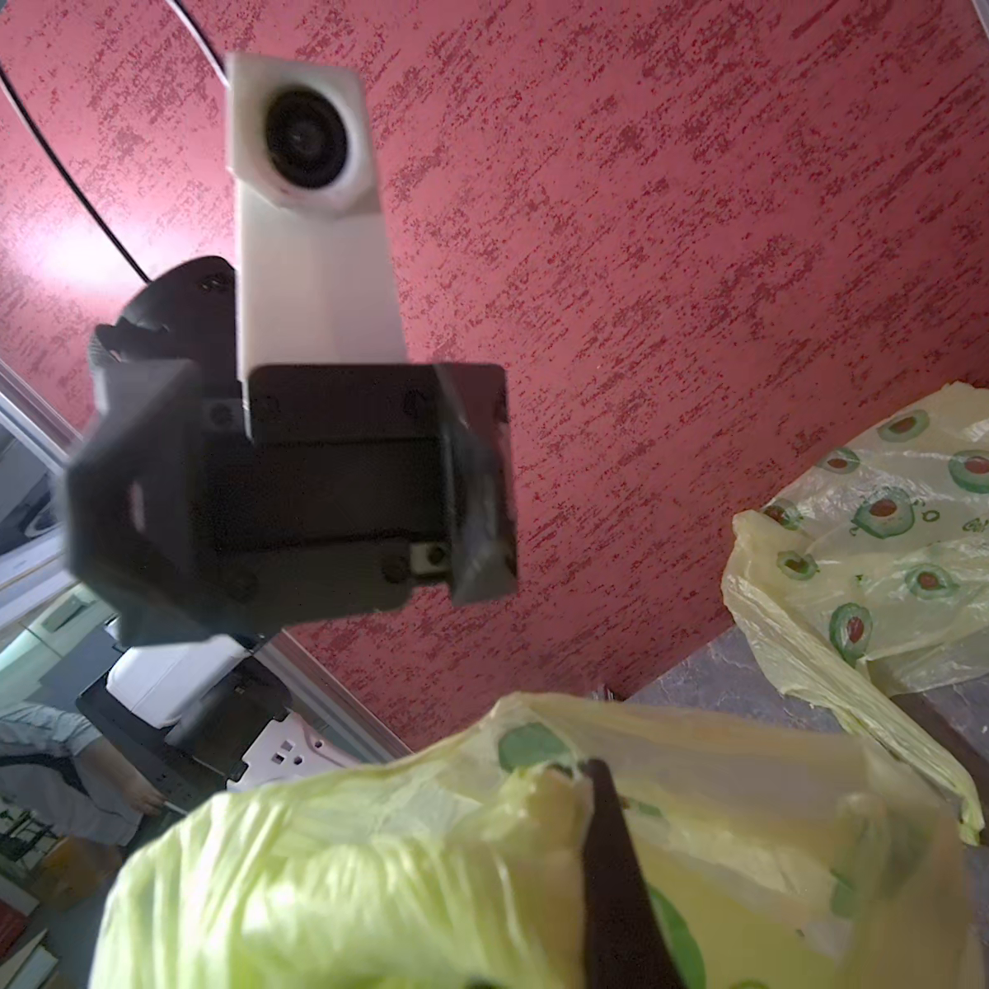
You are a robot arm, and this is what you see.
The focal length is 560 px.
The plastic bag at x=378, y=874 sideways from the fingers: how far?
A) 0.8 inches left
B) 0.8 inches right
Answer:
A
